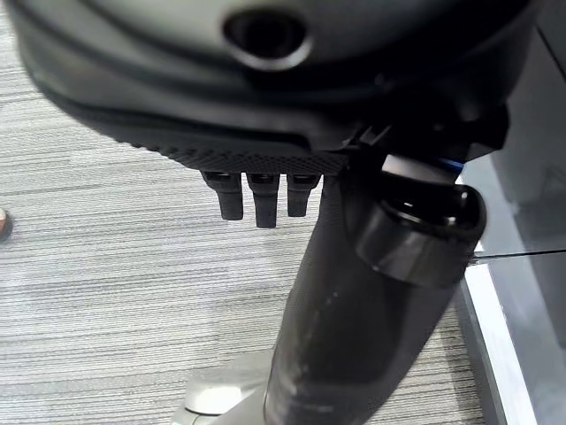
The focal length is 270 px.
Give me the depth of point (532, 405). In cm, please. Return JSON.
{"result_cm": 35.0}
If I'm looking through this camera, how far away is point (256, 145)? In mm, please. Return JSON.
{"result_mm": 63}
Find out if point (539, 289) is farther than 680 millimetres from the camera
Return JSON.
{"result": false}
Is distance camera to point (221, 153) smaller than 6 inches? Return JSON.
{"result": true}
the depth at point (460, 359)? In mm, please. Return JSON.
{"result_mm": 506}
